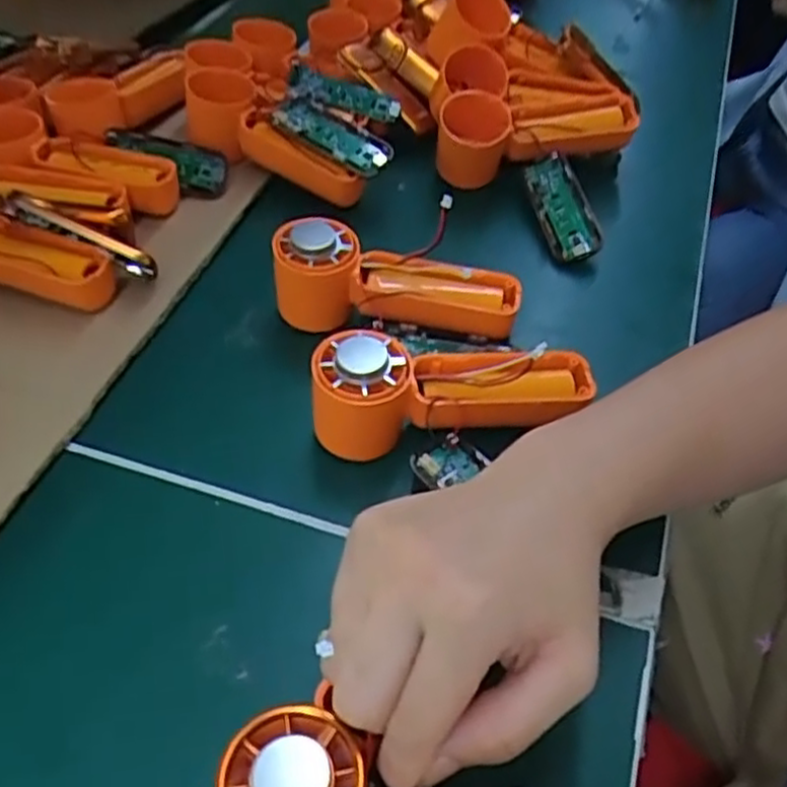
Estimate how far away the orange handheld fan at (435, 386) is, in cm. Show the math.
Edges: (311, 395), (596, 395)
Actual span: about 13.1 cm
Span in the image = 596 - 311 = 285 px
Focal length: about 750 px
Distance = focal length * actual span / span in the image = 750 * 13.1 / 285 = 34.5 cm
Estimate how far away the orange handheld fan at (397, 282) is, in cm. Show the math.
Edges: (274, 273), (521, 284)
Actual span: about 13.0 cm
Span in the image = sqrt((521 - 274)^2 + (284 - 273)^2) = 247 px
Distance = focal length * actual span / span in the image = 750 * 13.0 / 247 = 39.5 cm
